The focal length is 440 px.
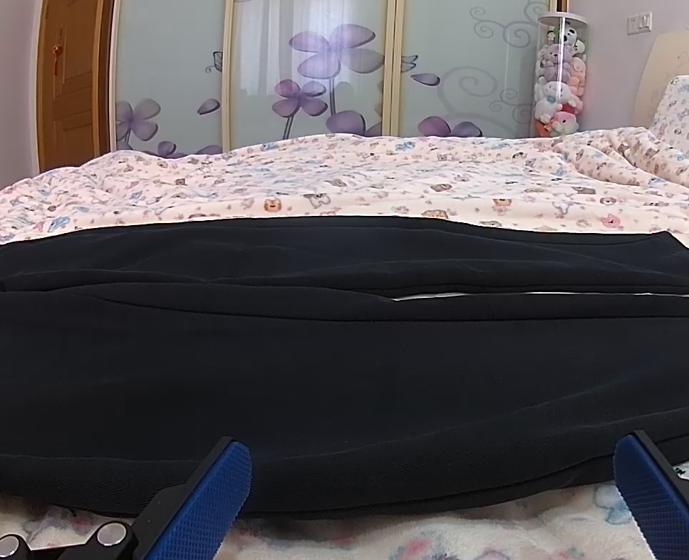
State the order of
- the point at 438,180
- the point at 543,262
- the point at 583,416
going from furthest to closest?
1. the point at 438,180
2. the point at 543,262
3. the point at 583,416

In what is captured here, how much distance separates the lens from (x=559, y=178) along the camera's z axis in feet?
2.62

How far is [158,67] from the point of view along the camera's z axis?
2.12 metres

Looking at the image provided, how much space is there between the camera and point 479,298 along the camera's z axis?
0.911ft

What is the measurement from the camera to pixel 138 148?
90.13 inches

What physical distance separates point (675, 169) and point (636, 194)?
265mm

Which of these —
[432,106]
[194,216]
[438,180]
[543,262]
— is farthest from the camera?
[432,106]

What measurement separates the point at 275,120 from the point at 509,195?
181.5cm

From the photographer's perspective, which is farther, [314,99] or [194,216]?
[314,99]

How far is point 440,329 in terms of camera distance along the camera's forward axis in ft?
0.85

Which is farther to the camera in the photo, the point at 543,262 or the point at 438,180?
the point at 438,180

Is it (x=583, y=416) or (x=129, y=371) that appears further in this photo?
(x=129, y=371)

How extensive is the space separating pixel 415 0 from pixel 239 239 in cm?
209.6

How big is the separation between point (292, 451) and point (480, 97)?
2.31 meters

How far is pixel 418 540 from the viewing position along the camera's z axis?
12.6 cm

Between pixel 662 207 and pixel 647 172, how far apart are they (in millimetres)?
447

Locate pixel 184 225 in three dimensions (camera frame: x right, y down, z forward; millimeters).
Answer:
(-189, -65, 492)

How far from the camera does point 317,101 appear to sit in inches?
85.24

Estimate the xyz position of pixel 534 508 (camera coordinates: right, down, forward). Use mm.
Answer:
(66, 83, 133)

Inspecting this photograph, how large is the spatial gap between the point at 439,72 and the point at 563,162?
54.18 inches

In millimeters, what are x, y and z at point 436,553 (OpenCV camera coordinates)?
(26, 88, 120)

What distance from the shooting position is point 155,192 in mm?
817

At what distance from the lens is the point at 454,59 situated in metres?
2.05
